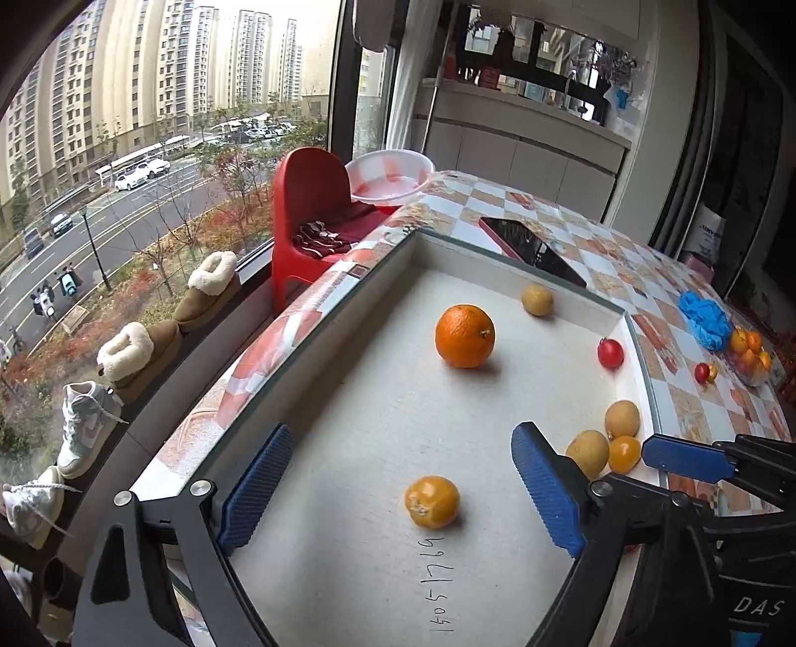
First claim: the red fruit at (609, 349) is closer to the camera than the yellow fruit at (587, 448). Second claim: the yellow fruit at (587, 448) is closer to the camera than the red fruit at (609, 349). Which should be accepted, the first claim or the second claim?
The second claim.
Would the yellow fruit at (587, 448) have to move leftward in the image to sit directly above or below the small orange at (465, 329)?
Yes.
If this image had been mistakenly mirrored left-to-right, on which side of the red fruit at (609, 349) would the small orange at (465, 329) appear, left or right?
Right.
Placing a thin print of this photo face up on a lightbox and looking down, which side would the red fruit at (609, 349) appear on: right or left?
Right.
